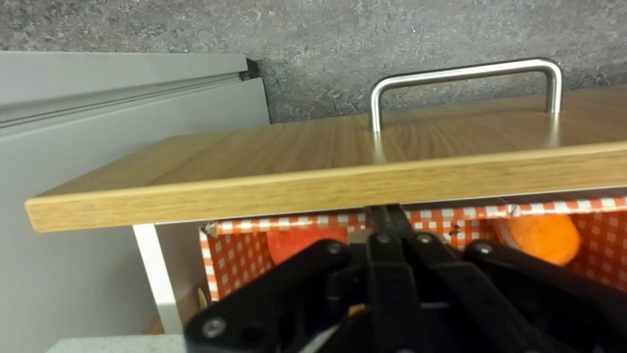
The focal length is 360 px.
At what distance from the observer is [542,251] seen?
0.771 ft

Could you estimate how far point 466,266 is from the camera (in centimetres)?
10.3

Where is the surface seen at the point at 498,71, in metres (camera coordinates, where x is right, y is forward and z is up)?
(0.099, 0.194, 0.057)

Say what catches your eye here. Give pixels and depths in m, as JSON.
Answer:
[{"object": "red-and-white checked box", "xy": [465, 212], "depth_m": 0.174}]

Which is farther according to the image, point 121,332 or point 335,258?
point 121,332

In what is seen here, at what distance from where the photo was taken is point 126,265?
34.8 cm

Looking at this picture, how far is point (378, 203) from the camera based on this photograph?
157 mm

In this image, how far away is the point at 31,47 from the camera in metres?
1.06

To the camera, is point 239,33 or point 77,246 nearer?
point 77,246

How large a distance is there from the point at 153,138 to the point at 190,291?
255 mm

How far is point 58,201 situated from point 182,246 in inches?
2.91

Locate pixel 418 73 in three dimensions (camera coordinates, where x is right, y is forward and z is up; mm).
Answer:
(58, 199, 57)

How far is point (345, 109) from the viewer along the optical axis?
1.01 metres

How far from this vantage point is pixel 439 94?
964 mm

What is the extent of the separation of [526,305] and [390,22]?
3.042 feet

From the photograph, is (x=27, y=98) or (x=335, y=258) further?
(x=27, y=98)

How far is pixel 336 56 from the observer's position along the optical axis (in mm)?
962

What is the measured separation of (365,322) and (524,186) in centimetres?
9.8
